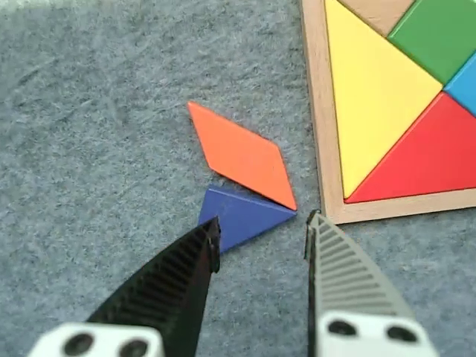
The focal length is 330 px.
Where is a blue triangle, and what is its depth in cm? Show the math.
Pixel: (242, 216)
Opposite edges: (238, 245), (253, 195)
Span in pixels = sqrt((253 - 238)**2 + (245 - 195)**2) = 52 px
Actual span ~ 2.7 cm
Depth = focal length * actual span / span in pixels = 330 * 2.7 / 52 = 17.1 cm
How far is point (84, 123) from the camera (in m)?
0.17
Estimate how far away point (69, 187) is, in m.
0.18
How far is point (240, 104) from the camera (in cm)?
16.7
